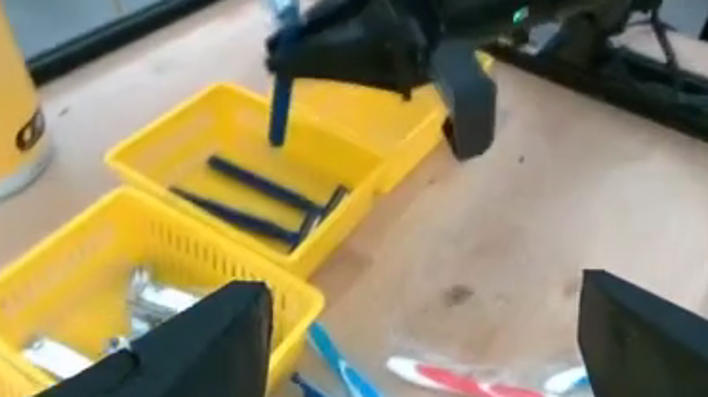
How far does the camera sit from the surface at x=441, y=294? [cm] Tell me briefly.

Along the camera's viewing axis, the surface at x=441, y=294 is 39.9 centimetres out.

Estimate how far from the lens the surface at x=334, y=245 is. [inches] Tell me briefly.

The camera sees the surface at x=334, y=245 at a depth of 16.3 inches.

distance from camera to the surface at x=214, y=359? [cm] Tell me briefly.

The distance from the camera to the surface at x=214, y=359 is 7.7 centimetres.

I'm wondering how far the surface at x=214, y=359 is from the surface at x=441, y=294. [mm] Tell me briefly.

Measured in 3D, the distance from the surface at x=441, y=294 to the surface at x=214, y=359 is 333 millimetres.

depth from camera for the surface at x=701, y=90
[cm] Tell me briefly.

Looking through the camera, the surface at x=701, y=90 is about 54.4 centimetres away.

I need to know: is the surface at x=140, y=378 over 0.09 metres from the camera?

No.

